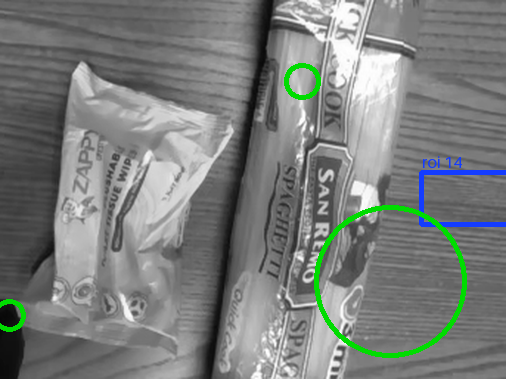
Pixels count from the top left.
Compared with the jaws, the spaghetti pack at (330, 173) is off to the right.
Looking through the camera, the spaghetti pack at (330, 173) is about 0.22m away.
